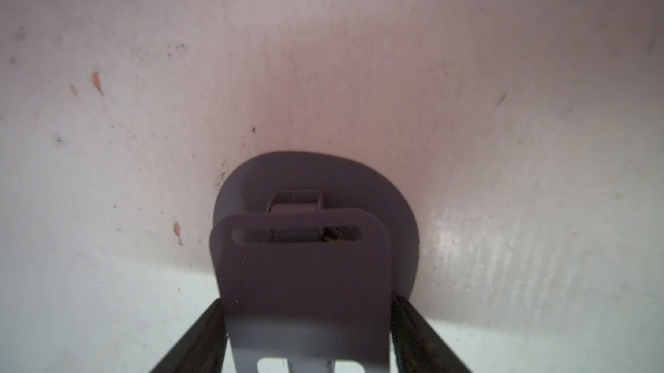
What offset, measured in the gripper's frame, separates the fingertips from the grey phone stand at pixel x=303, y=275? 0.003 meters left, then 0.023 meters up, then 0.005 meters back
